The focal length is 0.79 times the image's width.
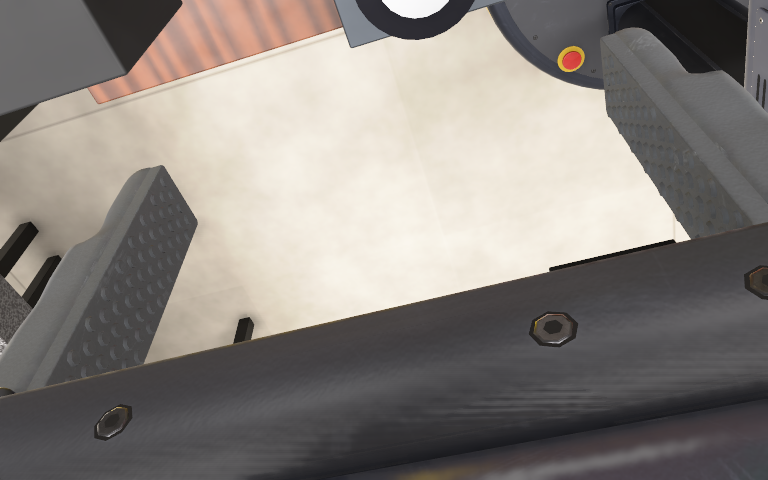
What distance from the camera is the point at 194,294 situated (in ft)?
5.84

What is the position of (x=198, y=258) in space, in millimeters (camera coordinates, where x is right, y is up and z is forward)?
(-517, -52, 1697)

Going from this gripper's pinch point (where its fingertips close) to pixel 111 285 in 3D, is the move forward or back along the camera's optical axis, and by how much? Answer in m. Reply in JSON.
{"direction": "back", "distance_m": 0.029}

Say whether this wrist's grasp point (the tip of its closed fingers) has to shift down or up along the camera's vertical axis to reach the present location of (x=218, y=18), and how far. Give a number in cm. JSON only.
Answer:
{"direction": "up", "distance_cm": 16.6}

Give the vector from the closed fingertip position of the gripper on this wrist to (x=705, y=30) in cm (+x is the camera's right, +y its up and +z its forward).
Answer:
(46.2, 27.5, 72.0)

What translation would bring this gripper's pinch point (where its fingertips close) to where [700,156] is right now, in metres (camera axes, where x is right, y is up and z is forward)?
(0.051, -0.013, -0.058)

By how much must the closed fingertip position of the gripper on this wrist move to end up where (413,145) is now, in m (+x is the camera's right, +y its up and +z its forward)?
(0.073, 0.205, 1.332)

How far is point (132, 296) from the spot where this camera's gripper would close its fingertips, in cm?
6.9

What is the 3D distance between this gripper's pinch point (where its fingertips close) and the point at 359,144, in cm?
134.6

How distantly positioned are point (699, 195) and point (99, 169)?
63.74 inches

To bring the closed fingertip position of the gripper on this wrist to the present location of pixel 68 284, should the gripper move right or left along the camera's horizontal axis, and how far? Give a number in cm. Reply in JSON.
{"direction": "left", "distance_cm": 6.2}

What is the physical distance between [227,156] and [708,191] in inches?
58.48

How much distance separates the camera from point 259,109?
1.42m

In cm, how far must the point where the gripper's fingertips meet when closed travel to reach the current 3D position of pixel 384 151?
135.5

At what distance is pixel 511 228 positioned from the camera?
164.4 centimetres

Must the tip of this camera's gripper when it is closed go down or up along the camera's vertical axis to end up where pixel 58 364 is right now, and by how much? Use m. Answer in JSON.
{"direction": "down", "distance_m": 0.047}

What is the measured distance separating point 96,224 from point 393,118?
2.774ft

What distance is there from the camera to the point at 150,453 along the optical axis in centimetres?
6.5

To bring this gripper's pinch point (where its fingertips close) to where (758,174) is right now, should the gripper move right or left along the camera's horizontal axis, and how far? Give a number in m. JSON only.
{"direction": "right", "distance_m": 0.055}

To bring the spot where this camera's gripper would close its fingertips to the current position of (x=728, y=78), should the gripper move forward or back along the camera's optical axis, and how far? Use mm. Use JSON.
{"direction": "back", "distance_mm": 45}
